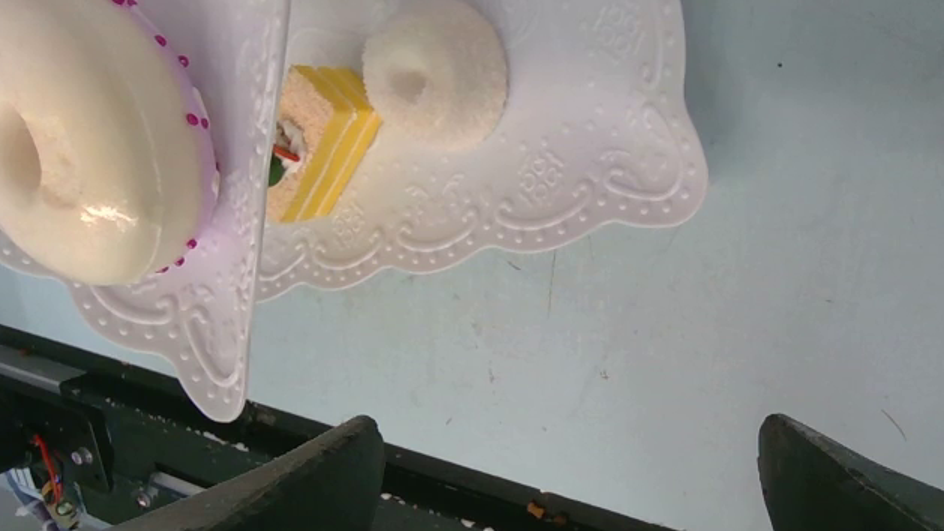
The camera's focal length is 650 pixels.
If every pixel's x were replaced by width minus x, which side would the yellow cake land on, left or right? right
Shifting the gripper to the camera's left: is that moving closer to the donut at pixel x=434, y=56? yes
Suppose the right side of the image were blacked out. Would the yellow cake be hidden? no
